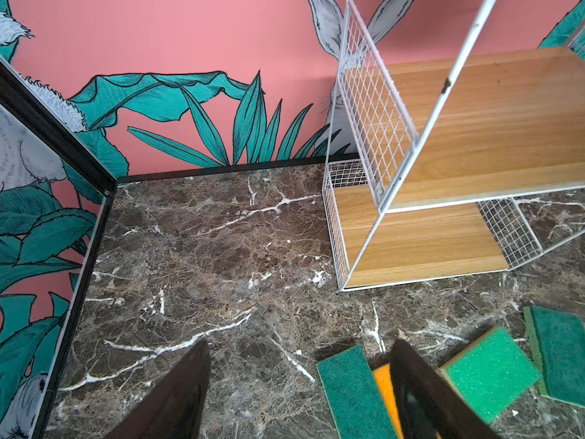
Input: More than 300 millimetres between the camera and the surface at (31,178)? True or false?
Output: True.
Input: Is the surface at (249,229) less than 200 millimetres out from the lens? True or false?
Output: False.
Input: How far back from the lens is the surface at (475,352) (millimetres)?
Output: 356 millimetres.
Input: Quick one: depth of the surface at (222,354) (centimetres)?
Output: 38.5 centimetres.
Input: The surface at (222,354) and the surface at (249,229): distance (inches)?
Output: 7.9 inches.
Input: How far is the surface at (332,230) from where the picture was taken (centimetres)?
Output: 46.7 centimetres.
